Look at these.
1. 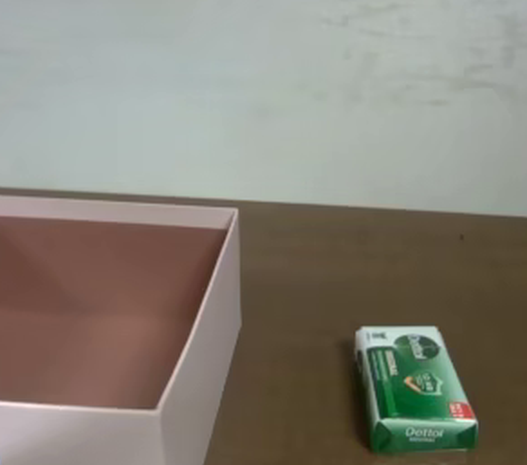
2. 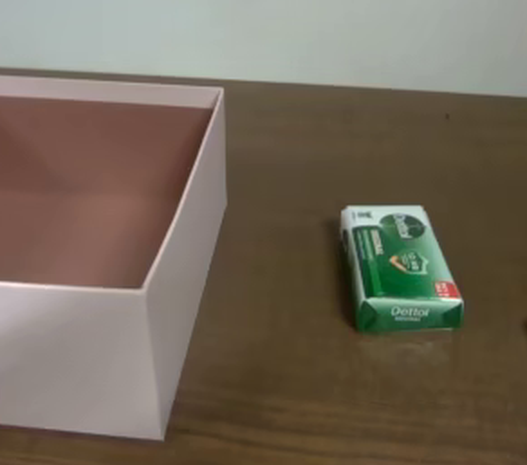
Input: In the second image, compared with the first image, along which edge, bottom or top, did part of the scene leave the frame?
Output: top
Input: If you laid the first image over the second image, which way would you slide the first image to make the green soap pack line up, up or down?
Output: up
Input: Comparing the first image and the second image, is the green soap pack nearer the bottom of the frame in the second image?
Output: no
